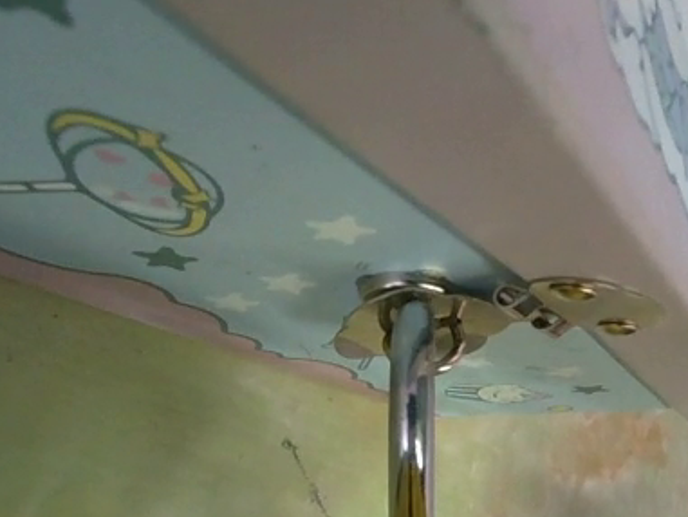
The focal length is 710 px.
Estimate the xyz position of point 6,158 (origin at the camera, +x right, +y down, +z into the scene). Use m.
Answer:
(-0.028, -0.008, 0.062)

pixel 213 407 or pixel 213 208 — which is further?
pixel 213 407

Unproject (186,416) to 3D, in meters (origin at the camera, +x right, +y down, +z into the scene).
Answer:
(-0.024, 0.024, 0.110)

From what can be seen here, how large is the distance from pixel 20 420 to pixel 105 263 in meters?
0.024

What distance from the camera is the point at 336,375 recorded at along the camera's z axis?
129 millimetres

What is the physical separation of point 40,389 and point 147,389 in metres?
0.016

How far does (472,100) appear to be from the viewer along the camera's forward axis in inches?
1.90

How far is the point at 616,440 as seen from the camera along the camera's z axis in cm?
29.0

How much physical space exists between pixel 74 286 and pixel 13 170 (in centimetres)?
3.1

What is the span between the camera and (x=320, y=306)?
9.1cm

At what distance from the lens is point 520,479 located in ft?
0.674

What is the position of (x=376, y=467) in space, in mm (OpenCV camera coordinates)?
(7, 44, 148)

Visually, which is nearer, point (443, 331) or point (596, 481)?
point (443, 331)

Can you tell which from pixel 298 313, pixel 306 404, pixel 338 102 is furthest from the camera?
pixel 306 404

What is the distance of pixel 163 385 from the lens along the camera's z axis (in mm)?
107

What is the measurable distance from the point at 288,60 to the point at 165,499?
0.078 metres

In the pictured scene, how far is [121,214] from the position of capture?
71 millimetres

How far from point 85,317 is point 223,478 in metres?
0.035

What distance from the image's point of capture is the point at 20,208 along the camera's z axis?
0.233 feet

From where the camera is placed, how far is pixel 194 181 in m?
0.064

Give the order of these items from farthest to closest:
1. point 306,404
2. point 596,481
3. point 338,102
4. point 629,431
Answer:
point 629,431, point 596,481, point 306,404, point 338,102

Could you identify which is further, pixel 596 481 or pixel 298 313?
pixel 596 481

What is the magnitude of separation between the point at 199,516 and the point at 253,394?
22mm
